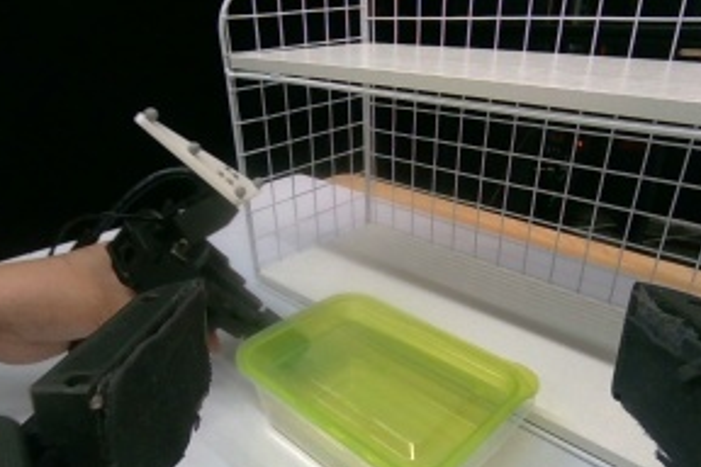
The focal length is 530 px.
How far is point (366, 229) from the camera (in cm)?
57.0
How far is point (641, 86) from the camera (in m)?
0.258
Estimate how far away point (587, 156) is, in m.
0.577
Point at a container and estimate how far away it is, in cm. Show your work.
Position in the image: (390, 397)
Endpoints: (321, 460), (427, 324)
Span in pixels = √((427 - 321)² + (460 - 324)²) = 172 px
Real span ≈ 10.8 cm
Distance from the camera = focal length × real span / span in pixels = 530 × 10.8 / 172 = 33.3 cm
